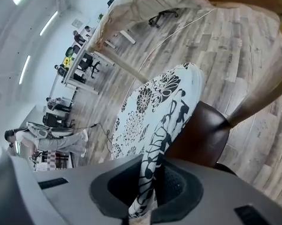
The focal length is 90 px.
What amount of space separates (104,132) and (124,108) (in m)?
1.136

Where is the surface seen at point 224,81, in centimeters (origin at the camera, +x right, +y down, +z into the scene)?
(62.0, -23.5, 48.8)

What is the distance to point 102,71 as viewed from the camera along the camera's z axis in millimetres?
2288

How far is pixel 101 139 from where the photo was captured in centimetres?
136.3

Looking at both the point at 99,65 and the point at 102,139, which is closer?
the point at 102,139

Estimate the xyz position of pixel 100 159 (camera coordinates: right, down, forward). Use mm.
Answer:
(-641, 728, 1271)

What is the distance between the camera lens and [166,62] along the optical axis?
0.888 metres

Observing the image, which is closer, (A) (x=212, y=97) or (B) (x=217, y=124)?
(B) (x=217, y=124)

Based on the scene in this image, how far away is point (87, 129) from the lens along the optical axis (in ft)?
6.273

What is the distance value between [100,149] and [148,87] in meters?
1.358

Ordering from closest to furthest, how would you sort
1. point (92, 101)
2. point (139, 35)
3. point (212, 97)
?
point (212, 97)
point (139, 35)
point (92, 101)

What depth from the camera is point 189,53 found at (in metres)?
0.722

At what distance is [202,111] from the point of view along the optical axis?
0.678ft

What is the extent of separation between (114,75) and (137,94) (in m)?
1.550

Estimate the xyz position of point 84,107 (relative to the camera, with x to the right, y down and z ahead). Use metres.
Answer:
(-1.688, -0.154, 2.506)

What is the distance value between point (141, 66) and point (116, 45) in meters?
1.927

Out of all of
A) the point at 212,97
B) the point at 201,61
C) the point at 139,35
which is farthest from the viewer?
the point at 139,35

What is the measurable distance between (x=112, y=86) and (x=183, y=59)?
124.2 centimetres

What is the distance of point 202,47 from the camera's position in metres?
0.640

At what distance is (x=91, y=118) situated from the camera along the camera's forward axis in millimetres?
1864

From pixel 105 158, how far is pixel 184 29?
81.06 inches

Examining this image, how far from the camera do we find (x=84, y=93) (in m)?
2.978
